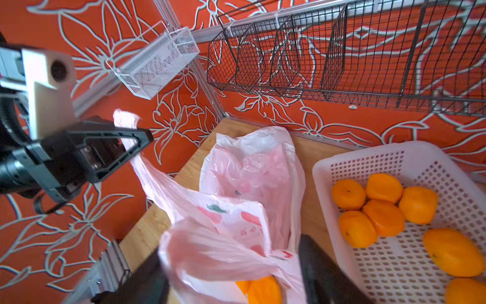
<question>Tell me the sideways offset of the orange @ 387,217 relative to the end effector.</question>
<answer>32.4 cm to the right</answer>
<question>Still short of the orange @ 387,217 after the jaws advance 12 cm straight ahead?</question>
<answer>yes</answer>
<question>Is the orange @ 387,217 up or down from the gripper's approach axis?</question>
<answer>down</answer>
